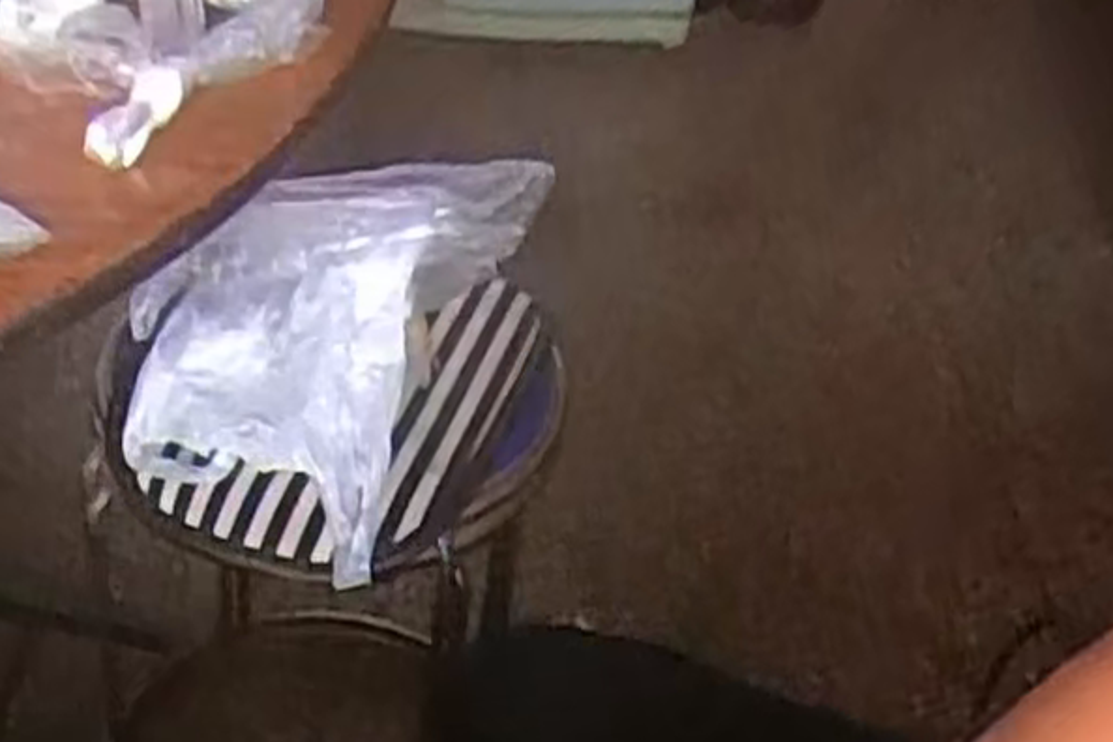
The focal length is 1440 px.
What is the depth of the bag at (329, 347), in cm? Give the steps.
Opposite edges: (531, 158), (334, 587)
Real size ≈ 28.4 cm
Apparent size = √((531 − 334)² + (587 − 158)²) = 472 px
Distance = focal length × real size ÷ apparent size = 1440 × 28.4 ÷ 472 = 86.6 cm
